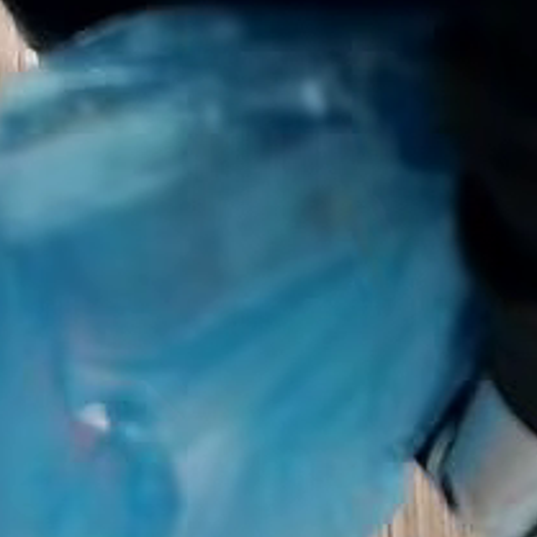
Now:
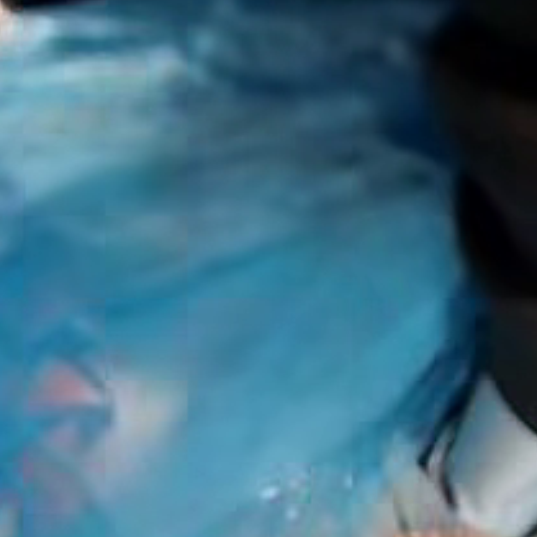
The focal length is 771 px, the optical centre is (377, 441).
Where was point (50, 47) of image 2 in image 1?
moved
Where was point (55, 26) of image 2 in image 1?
moved
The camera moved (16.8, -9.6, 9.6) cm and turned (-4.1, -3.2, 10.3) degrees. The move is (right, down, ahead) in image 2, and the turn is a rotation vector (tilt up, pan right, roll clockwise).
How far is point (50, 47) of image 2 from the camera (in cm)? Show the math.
Same point in image 1: it moved, so can't triangulate
Estimated depth ≈ 7.8 cm
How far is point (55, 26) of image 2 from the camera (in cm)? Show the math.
Same point in image 1: it moved, so can't triangulate
Estimated depth ≈ 7.8 cm
